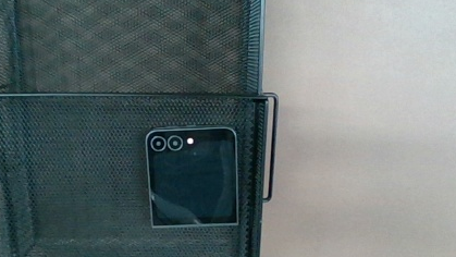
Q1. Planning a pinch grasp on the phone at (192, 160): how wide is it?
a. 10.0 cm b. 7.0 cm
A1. b

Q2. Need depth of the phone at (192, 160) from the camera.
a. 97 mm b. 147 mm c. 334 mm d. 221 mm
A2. c

